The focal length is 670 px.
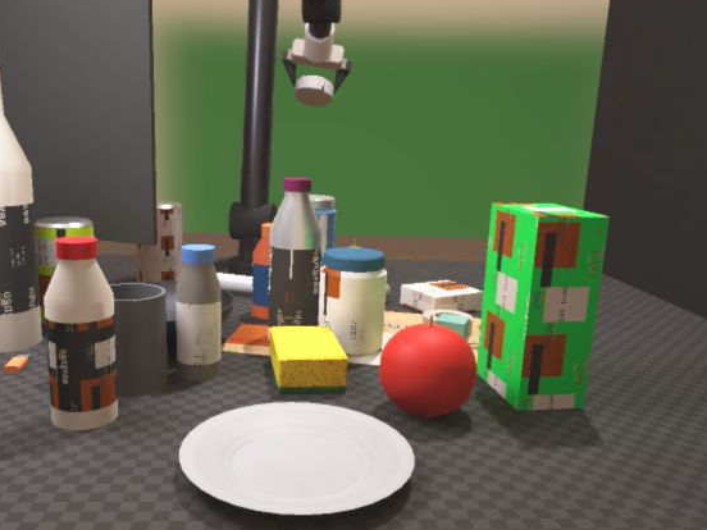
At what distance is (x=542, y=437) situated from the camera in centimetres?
54.2

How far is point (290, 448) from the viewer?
0.487 m

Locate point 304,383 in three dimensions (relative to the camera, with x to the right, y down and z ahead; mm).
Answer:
(-44, 106, 595)

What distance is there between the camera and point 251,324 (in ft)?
2.626

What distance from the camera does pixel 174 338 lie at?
0.655 metres

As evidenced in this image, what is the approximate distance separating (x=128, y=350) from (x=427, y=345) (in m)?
0.254

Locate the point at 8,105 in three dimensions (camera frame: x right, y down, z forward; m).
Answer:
(-0.450, -0.208, 0.849)

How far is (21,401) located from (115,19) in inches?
18.45

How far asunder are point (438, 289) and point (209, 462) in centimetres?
51.8

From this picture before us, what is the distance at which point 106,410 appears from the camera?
20.23 inches

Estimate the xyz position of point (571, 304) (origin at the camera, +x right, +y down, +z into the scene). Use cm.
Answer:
(18.3, 3.4, 57.9)

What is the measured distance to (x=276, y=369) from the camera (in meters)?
0.613

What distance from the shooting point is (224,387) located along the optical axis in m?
0.605

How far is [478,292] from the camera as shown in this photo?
0.907 metres

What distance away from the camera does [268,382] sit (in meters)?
0.623

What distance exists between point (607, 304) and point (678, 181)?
0.204m
